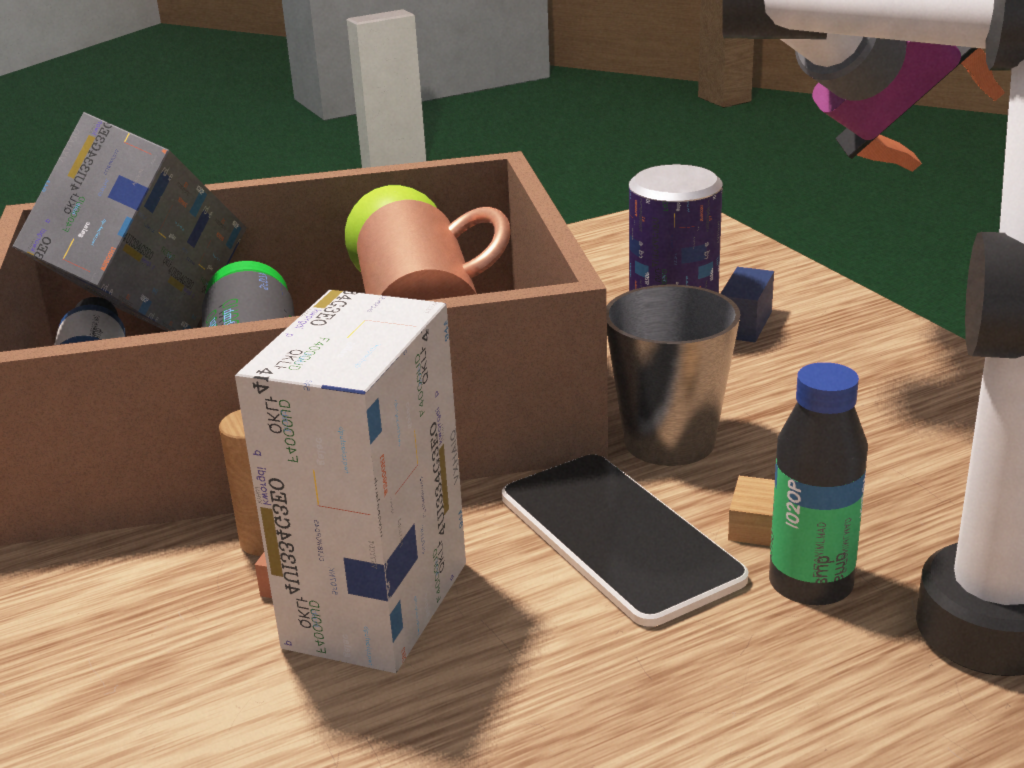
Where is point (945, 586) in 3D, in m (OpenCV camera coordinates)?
(0.216, 0.101, 0.649)

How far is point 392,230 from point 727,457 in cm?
25.7

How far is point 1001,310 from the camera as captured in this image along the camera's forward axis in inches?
21.94

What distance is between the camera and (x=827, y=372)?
0.657 m

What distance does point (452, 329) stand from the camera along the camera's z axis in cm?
76.6

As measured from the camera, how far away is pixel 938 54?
0.865 metres

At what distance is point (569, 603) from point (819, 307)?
409 mm

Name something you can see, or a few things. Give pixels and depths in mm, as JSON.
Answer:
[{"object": "box", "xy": [356, 475], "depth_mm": 607}, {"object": "phone", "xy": [625, 540], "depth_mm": 740}]

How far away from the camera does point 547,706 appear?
0.637 meters

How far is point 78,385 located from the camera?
2.422ft

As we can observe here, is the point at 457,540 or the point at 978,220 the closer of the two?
the point at 457,540

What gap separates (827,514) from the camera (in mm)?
667

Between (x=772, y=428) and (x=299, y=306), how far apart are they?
14.93 inches

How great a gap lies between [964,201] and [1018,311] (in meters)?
2.415

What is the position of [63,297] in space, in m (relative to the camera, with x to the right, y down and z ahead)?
(-0.333, -0.064, 0.969)

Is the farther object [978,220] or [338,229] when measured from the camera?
[978,220]

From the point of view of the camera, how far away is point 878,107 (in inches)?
34.94

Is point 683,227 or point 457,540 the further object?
point 683,227
